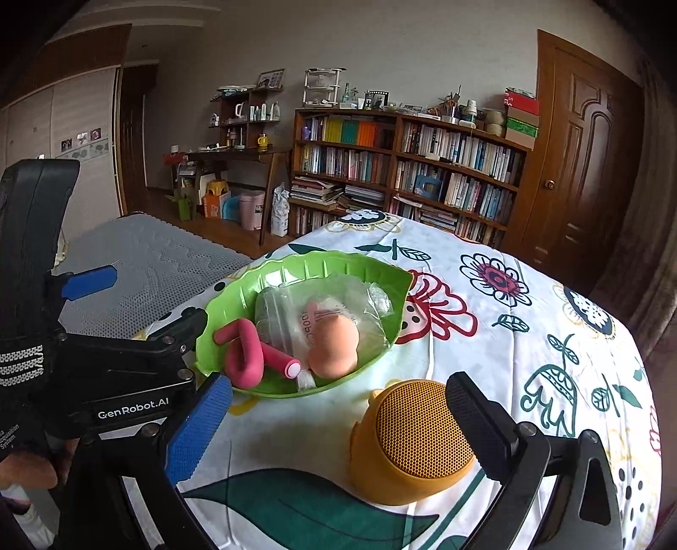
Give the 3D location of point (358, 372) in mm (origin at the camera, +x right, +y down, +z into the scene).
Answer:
(13, 57, 192)

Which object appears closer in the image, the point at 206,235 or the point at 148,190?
the point at 206,235

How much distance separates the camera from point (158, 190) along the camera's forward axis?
326.5cm

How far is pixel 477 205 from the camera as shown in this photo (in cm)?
136.7

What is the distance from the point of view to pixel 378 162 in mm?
1560

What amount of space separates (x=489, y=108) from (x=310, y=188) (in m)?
1.408

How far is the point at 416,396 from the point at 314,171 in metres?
1.979

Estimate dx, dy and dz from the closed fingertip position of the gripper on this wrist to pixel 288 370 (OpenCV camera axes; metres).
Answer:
(-0.038, 0.015, 0.047)

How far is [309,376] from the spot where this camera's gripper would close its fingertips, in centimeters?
7.7

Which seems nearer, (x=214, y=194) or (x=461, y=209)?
(x=461, y=209)

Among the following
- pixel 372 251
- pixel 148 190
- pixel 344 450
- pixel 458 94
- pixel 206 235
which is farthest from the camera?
pixel 148 190

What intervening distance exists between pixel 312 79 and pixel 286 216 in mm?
1155

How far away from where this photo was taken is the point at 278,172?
1.835 metres

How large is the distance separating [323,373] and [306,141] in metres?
1.952

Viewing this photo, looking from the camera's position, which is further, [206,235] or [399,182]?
[206,235]

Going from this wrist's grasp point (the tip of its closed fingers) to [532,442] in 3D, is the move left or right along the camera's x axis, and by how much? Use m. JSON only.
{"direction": "right", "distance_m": 0.059}

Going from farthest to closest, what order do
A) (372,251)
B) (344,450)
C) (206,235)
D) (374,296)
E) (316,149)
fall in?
(206,235) > (316,149) > (372,251) > (374,296) > (344,450)

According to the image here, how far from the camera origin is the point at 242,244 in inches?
77.75

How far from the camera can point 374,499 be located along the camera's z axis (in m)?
0.134

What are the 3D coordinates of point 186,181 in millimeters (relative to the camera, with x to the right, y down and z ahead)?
(-1758, -1330, 2377)

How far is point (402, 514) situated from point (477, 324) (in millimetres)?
246

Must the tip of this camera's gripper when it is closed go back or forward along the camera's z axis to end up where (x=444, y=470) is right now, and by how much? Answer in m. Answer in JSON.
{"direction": "back", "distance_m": 0.029}

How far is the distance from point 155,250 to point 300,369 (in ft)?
4.097

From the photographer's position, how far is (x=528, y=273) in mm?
429

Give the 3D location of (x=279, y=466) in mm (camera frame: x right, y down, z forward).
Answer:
(-45, 125, 161)

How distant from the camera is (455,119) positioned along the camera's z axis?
3.795ft

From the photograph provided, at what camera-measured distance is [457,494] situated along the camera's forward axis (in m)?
0.145
